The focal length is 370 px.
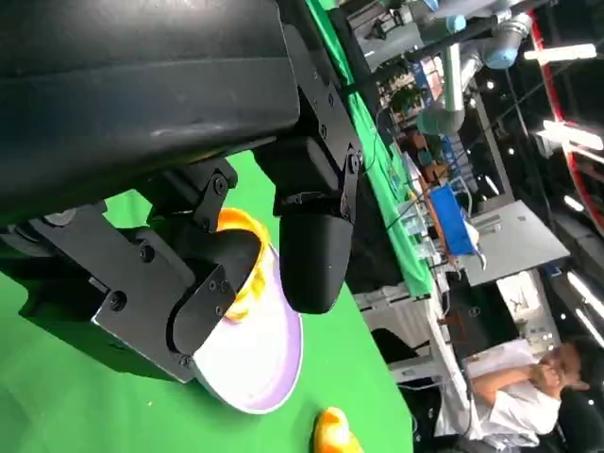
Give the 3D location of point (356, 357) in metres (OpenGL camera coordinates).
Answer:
(0.086, -0.226, -0.647)

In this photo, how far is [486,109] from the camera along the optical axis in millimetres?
5633

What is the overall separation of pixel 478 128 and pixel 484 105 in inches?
14.00

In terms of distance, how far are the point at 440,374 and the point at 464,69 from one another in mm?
1254

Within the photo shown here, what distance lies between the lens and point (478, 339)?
4.436ft

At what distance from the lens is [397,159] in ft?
4.923

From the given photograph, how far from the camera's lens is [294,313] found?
1.465 ft

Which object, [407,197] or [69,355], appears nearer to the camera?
[69,355]

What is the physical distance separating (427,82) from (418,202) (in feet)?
16.421

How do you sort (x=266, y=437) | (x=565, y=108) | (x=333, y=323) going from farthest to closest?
(x=565, y=108) > (x=333, y=323) > (x=266, y=437)

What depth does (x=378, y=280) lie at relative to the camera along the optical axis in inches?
45.55

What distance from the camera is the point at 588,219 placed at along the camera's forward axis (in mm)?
5404

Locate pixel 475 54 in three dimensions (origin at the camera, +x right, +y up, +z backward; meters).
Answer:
(0.743, 0.771, -1.628)

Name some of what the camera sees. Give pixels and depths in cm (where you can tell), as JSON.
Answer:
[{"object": "plate", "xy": [260, 362], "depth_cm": 37.4}, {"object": "person", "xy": [528, 397]}]

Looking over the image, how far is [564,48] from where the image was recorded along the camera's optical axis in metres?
4.605

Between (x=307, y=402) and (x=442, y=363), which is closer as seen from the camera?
(x=307, y=402)

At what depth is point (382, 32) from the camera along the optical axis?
1.498 meters

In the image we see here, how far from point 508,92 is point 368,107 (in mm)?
5372
